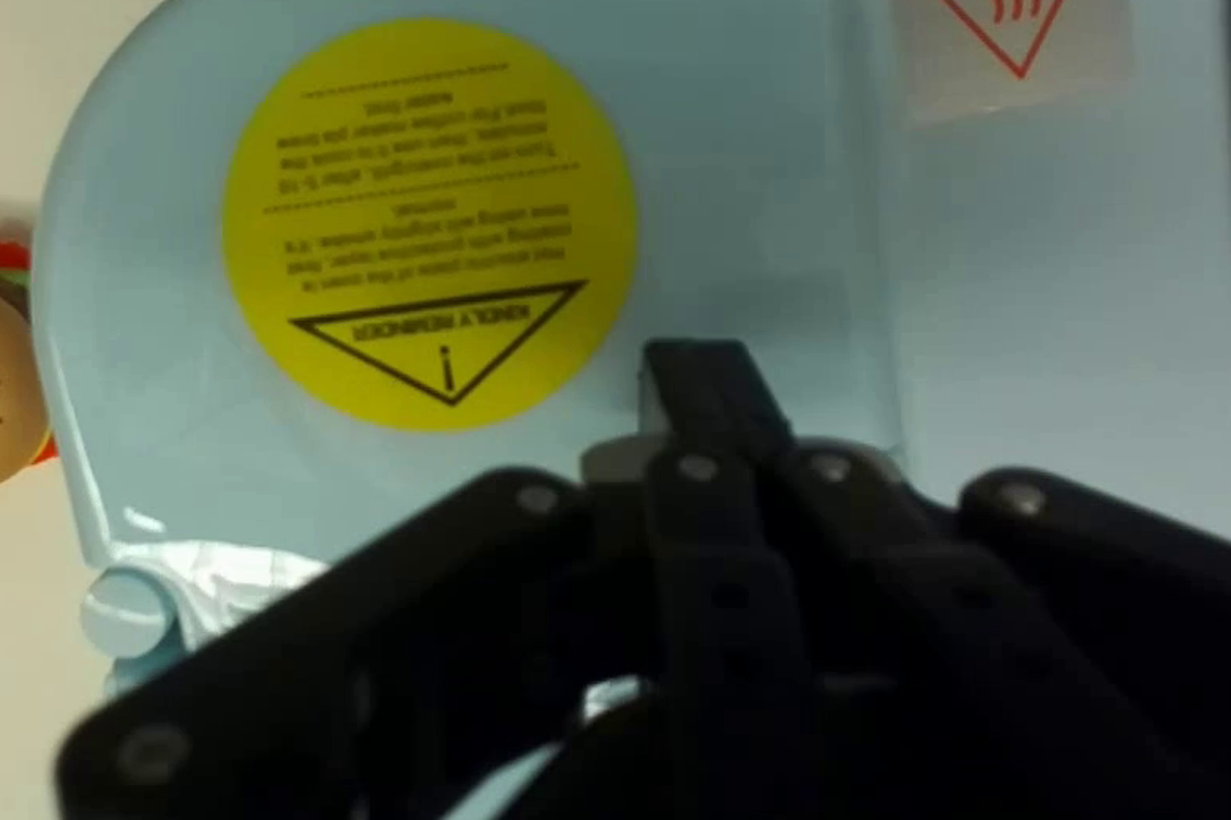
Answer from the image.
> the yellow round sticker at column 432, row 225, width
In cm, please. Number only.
6.5
